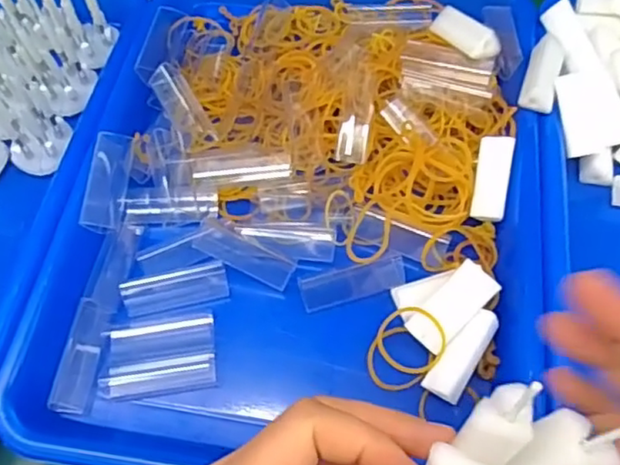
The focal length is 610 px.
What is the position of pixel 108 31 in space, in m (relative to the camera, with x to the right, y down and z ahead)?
(-0.132, -0.133, 0.398)

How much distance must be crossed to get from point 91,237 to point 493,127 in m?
0.23

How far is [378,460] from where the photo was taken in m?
0.19

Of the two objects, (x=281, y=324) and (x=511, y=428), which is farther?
(x=281, y=324)

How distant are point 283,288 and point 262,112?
4.55 inches

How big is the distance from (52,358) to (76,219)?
0.07 metres

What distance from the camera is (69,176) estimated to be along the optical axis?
332 mm

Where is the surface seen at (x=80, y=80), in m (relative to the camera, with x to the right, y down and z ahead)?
(-0.146, -0.097, 0.386)

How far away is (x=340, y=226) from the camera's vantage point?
0.34m

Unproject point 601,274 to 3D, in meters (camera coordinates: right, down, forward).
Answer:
(0.094, 0.014, 0.199)

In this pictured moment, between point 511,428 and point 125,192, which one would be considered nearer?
point 511,428

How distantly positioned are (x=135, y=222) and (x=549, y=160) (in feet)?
0.75

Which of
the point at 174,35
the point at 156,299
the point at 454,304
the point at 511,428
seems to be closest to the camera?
the point at 511,428

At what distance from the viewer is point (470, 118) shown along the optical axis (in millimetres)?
359

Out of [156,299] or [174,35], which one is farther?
[174,35]

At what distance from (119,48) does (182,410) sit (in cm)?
23.0

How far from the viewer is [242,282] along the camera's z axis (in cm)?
33.1

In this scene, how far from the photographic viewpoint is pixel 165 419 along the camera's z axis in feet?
0.97

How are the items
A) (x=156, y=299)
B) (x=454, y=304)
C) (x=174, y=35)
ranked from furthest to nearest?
(x=174, y=35) > (x=156, y=299) > (x=454, y=304)

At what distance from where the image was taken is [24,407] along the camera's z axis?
0.919 feet

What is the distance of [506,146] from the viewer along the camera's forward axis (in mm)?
333

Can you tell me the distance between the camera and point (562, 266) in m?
0.30

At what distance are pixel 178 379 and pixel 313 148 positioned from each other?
5.78 inches
